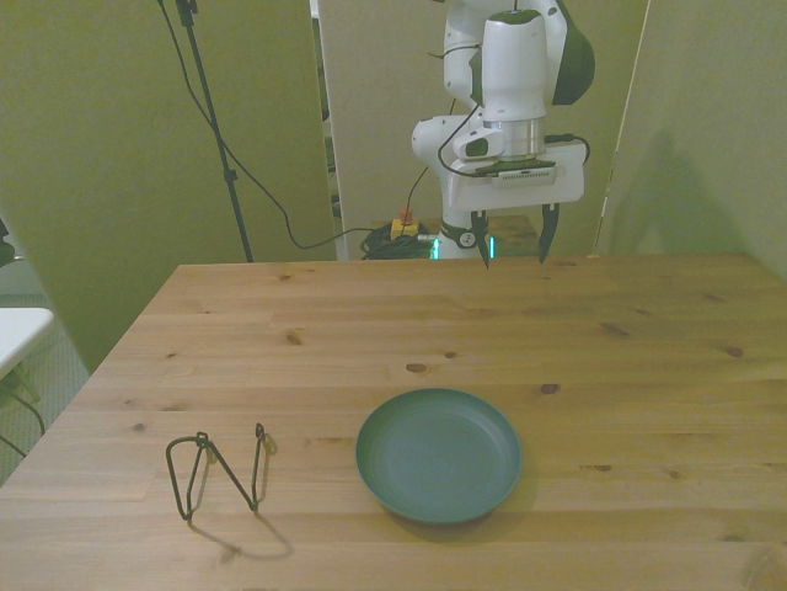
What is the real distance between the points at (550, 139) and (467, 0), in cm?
32.0
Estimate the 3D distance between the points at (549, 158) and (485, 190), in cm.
9.8
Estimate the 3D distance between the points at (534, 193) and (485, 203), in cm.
7.2
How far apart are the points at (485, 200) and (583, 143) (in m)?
0.158
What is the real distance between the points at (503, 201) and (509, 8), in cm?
34.9
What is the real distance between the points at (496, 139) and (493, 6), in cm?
31.0
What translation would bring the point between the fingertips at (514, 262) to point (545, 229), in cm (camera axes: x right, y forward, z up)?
3.8, -3.7, 4.8
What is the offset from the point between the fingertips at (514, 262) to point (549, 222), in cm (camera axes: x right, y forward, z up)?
4.2, -4.2, 5.9
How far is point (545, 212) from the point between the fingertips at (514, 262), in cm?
9.4
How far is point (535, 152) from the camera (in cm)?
65.3
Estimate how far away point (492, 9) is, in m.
0.802
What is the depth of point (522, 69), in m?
0.603
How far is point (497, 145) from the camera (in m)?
0.651
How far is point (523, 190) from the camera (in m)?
0.697
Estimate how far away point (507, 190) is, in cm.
69.7
